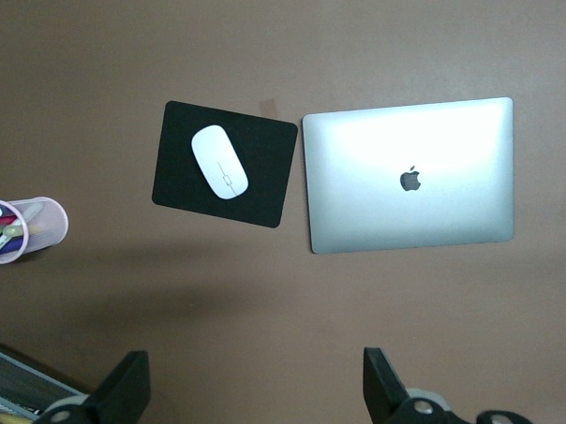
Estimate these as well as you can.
Prompt: In this picture, how far from the camera is point (265, 107) (millimeters)? Roughly is fine. Format: JSON
Response: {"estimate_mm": 546}

Prompt: Using depth, how far is the silver laptop at (409, 179) from point (265, 107) (millimeters)? Roughly is fine. Format: JSON
Response: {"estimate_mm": 240}

Prompt: Depth estimate for the silver laptop at (409, 179), please. (in millimeters) Roughly is fine. Format: JSON
Response: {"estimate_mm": 540}

Prompt: Find out if point (354, 286) is farther than 200mm from the camera
Format: JSON
Response: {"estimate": true}

Prompt: depth from camera for point (444, 115)
(in millimeters) Roughly is fine. Format: JSON
Response: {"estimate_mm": 528}

Prompt: Depth to point (184, 66), please. (in millimeters) Roughly is fine. Format: JSON
Response: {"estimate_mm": 547}

Prompt: What's the distance to point (498, 55) from the camera position (millimeters)? Roughly is fine. Format: JSON
Response: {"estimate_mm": 520}

Prompt: What is the distance between the camera and point (344, 396) (millimeters)? Roughly is fine. Format: JSON
Response: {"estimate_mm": 588}

